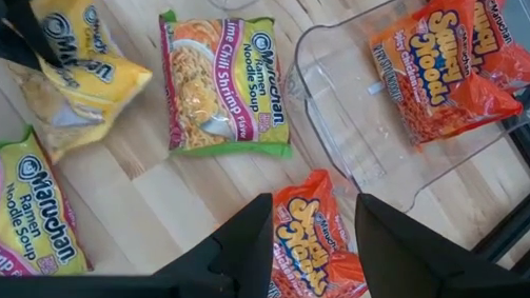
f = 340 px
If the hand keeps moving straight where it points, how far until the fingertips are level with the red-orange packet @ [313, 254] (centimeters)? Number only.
16.8
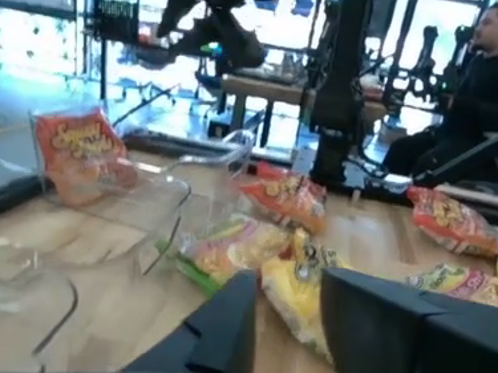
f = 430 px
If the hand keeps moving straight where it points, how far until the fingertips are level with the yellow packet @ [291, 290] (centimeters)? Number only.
21.3
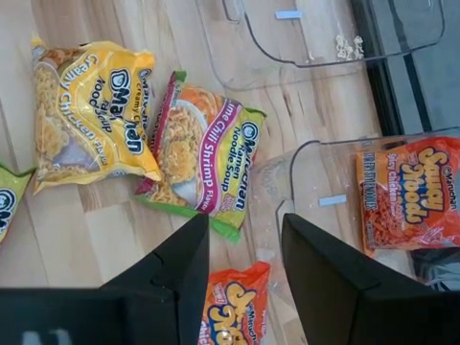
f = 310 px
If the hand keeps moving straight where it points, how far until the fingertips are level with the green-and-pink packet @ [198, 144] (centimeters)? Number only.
19.8
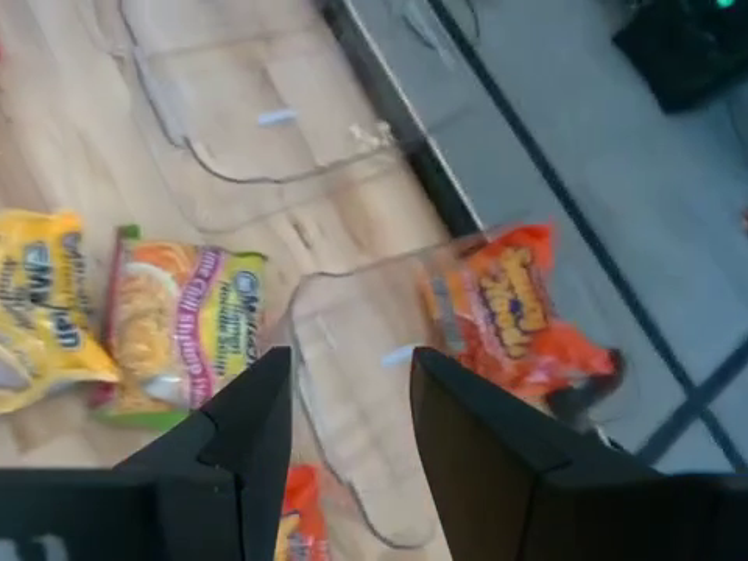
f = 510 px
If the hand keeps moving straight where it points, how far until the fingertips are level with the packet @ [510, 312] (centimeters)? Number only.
27.7
